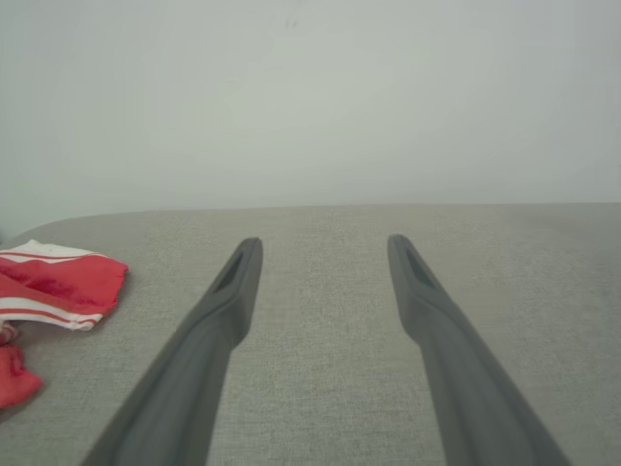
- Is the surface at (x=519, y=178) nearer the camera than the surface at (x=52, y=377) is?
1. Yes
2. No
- 2
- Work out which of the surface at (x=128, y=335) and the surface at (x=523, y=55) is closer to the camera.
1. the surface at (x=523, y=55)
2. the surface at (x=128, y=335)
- 2
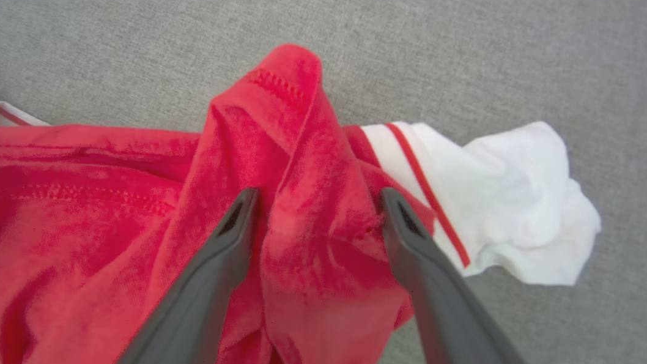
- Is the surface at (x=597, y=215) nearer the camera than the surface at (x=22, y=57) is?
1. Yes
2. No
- 1
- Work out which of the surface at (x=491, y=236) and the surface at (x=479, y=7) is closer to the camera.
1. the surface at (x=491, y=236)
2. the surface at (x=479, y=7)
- 1
